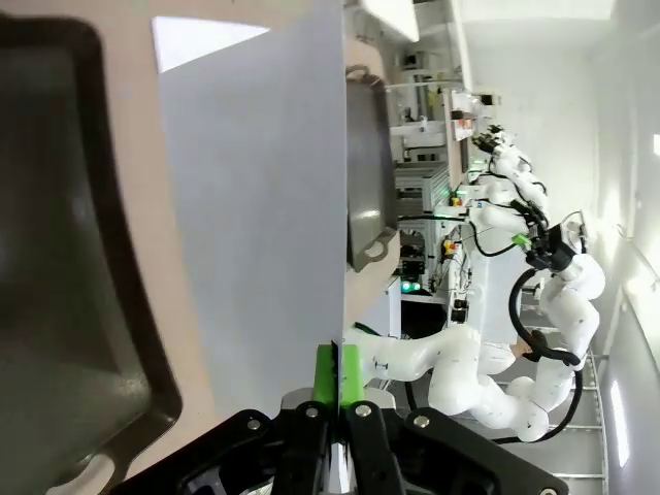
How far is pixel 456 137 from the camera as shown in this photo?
79.37 inches

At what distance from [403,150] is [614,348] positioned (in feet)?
11.544

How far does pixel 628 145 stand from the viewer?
3053mm

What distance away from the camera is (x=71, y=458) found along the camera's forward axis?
0.237 m

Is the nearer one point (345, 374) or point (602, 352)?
point (345, 374)

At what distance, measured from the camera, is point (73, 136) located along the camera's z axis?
249 millimetres

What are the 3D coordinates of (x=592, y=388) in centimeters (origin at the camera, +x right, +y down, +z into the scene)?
(312.8, 167.6, 336.4)

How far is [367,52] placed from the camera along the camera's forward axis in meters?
0.810

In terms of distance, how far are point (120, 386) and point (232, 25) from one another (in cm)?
43.7

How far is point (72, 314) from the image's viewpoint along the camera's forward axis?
25.6 centimetres

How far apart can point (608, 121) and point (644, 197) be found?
145.7 centimetres

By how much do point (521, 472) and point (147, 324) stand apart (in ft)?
1.046

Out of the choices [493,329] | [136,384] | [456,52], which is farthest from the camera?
[456,52]

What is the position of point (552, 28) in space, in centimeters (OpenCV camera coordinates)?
(250.0, -242.2, 307.9)

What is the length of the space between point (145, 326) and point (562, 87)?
565.1cm

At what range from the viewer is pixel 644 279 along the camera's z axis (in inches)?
105.15

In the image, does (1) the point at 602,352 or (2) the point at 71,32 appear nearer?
(2) the point at 71,32

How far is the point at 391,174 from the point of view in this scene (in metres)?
0.888

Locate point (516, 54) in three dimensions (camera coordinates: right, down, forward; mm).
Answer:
(2618, -2665, 4210)

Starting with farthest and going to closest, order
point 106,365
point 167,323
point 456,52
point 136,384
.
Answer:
point 456,52
point 167,323
point 136,384
point 106,365

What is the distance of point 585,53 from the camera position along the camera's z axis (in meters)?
3.740

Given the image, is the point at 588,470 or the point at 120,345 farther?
the point at 588,470

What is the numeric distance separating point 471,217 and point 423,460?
238.5 centimetres
